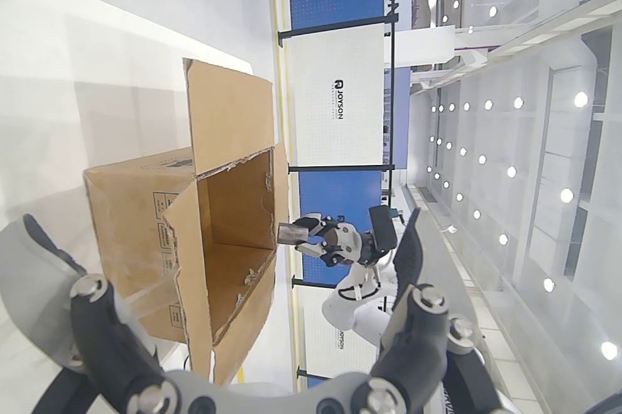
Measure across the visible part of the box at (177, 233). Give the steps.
Physical size ~ 35.6 cm
Opposite edges: (157, 337), (212, 65)
Apparent size = sqrt((212 - 157)**2 + (337 - 65)**2) = 278 px
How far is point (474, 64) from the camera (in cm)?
481.8
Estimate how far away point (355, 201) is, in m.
3.36
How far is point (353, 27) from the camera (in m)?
2.91
